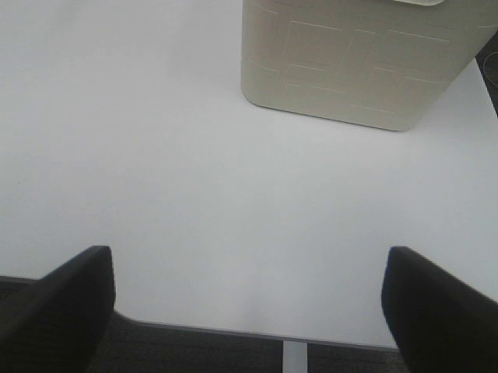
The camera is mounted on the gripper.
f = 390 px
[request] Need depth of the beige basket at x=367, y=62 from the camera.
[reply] ~14.0 in
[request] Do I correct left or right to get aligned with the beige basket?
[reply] right
